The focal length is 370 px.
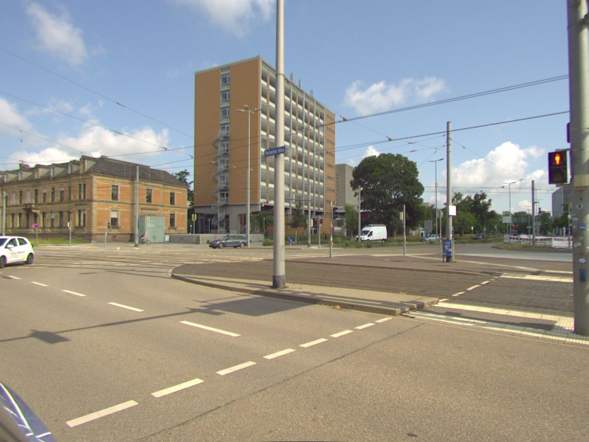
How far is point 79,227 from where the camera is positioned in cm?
5926

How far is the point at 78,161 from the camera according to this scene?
62.0 metres

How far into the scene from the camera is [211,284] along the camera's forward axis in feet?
37.6

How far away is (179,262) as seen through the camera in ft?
68.6

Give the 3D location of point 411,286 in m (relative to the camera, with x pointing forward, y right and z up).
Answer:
(11.60, 3.71, -2.02)

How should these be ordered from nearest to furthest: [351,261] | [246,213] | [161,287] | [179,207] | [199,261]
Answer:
[161,287], [351,261], [199,261], [179,207], [246,213]

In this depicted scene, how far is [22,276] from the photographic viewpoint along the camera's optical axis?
45.8 feet

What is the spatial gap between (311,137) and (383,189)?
235 feet

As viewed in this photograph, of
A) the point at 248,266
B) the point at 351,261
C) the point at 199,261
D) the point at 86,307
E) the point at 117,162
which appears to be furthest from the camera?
the point at 117,162

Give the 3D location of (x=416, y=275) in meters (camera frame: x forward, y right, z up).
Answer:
(14.56, 4.90, -2.11)

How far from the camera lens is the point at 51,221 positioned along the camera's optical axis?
212 ft

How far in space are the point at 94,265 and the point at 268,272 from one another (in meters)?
9.47

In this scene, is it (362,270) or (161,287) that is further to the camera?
(362,270)

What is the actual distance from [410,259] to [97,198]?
51421 mm

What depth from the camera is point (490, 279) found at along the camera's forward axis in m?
13.3

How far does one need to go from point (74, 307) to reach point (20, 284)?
5354 millimetres

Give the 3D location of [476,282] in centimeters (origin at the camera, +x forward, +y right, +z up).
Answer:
(1244, 624, -206)

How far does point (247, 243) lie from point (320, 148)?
106 ft

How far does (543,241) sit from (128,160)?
63.6 metres

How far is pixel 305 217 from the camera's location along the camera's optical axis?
5636 cm

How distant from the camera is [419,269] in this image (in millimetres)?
15901

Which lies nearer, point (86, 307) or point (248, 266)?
point (86, 307)

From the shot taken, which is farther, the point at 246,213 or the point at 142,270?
the point at 246,213
